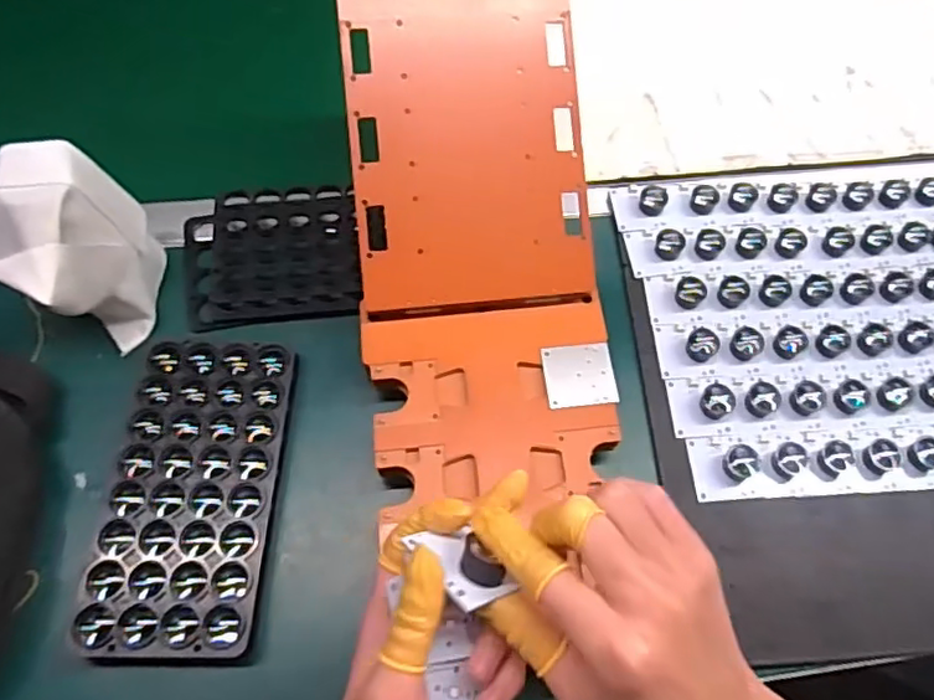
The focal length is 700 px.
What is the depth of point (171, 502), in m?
0.435
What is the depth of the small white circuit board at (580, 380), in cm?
48.0
